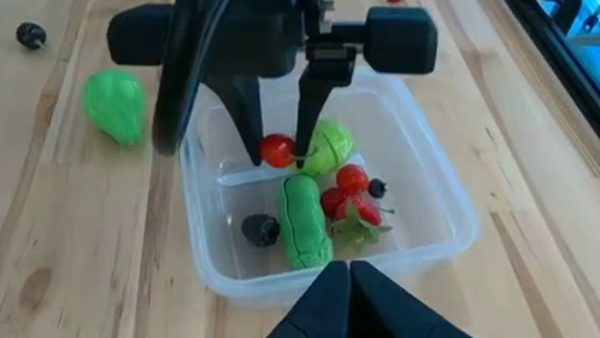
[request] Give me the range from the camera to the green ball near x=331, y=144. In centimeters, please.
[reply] 35.4 cm
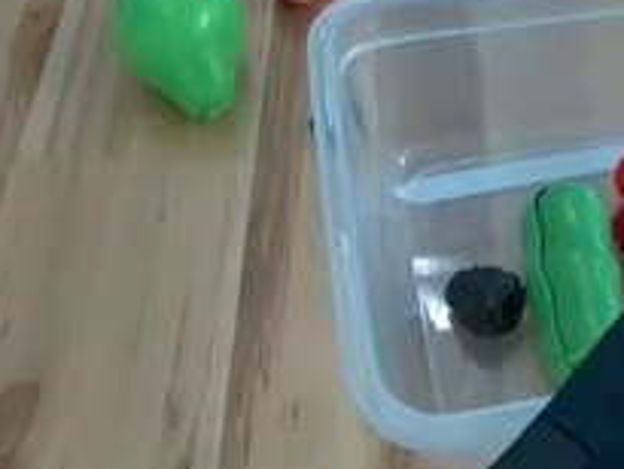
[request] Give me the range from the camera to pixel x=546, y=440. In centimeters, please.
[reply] 7.0 cm
